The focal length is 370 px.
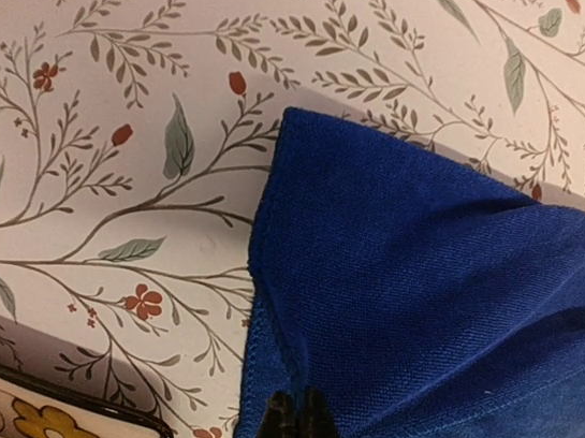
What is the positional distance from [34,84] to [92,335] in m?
0.113

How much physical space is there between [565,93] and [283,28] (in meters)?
0.158

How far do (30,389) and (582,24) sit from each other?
355 millimetres

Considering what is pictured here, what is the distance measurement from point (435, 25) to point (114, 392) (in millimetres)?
225

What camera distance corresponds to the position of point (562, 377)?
0.169 meters

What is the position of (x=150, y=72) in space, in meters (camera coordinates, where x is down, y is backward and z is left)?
(-0.059, -0.132, 0.057)

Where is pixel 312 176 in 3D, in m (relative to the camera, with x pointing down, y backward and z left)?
(-0.016, -0.139, -0.008)

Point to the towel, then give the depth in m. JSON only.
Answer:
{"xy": [440, 289], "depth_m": 0.145}

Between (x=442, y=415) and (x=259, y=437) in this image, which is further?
(x=442, y=415)

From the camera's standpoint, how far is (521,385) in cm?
15.7

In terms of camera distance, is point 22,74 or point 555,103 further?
point 555,103

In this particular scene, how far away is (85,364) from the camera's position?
14.0 cm

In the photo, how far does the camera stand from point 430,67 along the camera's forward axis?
0.146 metres

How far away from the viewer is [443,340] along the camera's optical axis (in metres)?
0.137

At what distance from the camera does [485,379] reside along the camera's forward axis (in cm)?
15.4

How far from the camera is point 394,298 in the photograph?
141 mm

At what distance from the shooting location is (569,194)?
164 mm
